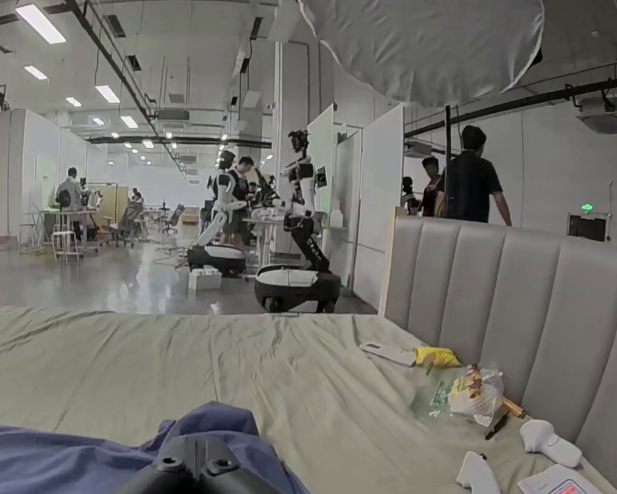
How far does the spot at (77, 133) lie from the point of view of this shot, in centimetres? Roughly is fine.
approx. 633cm
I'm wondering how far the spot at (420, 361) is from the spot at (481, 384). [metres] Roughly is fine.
approx. 0.21m
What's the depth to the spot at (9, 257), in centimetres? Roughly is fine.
approx. 413cm
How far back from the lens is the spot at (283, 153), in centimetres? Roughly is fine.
approx. 603cm
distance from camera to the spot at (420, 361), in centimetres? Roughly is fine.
approx. 79cm
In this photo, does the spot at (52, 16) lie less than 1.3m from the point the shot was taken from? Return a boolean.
false
